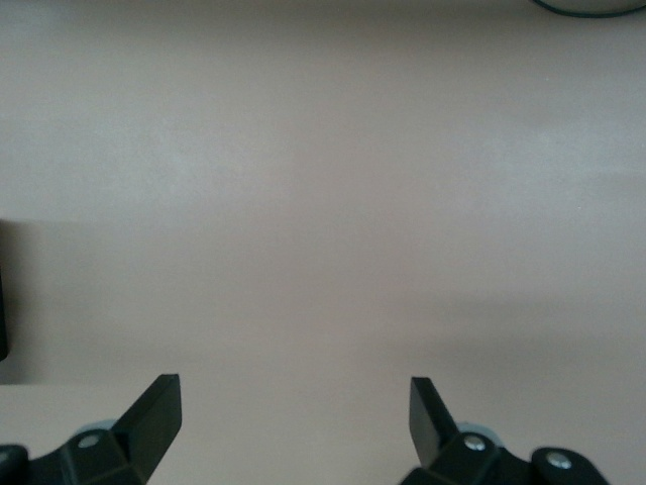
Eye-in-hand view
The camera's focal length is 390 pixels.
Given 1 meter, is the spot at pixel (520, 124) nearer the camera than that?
yes
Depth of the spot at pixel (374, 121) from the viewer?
roughly 567 millimeters
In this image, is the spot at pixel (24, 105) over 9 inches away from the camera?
yes
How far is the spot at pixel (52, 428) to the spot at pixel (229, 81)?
roughly 608 millimeters
